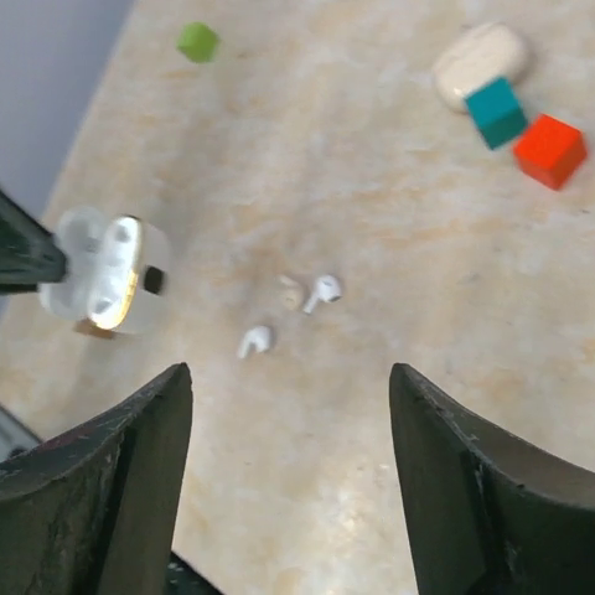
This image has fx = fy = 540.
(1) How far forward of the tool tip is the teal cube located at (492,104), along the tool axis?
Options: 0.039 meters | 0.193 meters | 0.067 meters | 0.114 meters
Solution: 0.193 meters
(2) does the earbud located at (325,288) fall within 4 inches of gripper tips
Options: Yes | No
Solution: No
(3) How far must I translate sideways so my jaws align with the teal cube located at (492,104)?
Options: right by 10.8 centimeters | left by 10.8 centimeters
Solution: right by 10.8 centimeters
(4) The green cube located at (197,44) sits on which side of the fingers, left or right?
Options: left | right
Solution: left
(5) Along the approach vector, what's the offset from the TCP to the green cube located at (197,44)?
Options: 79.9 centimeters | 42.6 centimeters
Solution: 42.6 centimeters
